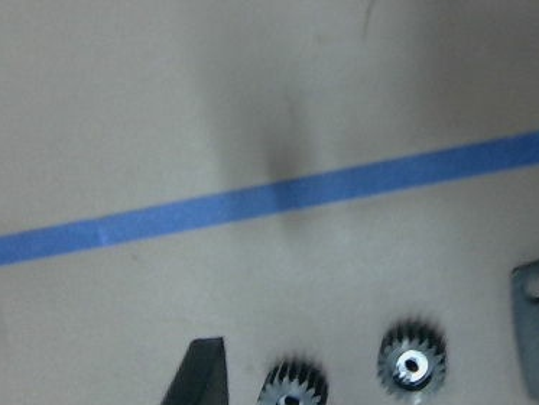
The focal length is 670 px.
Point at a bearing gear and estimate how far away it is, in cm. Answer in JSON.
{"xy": [411, 357], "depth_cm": 23.5}
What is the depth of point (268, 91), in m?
0.23
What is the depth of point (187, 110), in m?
0.24
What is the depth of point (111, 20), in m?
0.23
